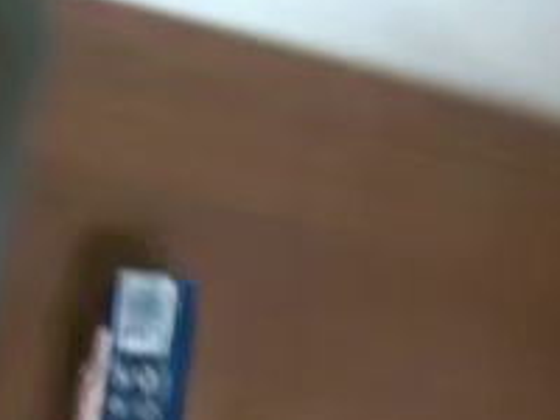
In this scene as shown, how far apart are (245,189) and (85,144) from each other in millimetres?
119

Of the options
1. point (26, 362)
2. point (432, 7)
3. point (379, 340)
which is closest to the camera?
point (26, 362)

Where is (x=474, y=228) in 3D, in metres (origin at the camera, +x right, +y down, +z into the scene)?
(0.143, 0.013, 0.674)

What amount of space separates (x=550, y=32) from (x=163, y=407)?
0.395 m

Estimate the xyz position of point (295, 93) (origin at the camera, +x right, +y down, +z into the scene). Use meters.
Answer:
(0.012, -0.089, 0.701)

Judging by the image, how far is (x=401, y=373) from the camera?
2.013ft

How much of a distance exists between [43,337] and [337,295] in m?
0.199

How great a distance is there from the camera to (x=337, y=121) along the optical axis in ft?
2.282

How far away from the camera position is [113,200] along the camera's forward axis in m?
0.633

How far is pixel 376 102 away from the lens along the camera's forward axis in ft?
2.331

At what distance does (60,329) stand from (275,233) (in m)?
0.163

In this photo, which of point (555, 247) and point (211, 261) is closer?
point (211, 261)

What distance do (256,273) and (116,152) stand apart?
134 millimetres

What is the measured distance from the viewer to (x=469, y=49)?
2.318ft

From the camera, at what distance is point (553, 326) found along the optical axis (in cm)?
64.9

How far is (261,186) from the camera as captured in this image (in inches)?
25.93

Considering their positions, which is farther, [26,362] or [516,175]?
[516,175]

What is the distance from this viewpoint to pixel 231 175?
659 mm

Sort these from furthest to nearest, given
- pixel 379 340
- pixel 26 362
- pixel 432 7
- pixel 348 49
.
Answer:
pixel 348 49
pixel 432 7
pixel 379 340
pixel 26 362

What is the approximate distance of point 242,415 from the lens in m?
0.582

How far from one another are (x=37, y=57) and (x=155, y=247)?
284 millimetres

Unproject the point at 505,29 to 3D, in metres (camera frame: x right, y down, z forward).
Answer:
(0.167, -0.134, 0.680)
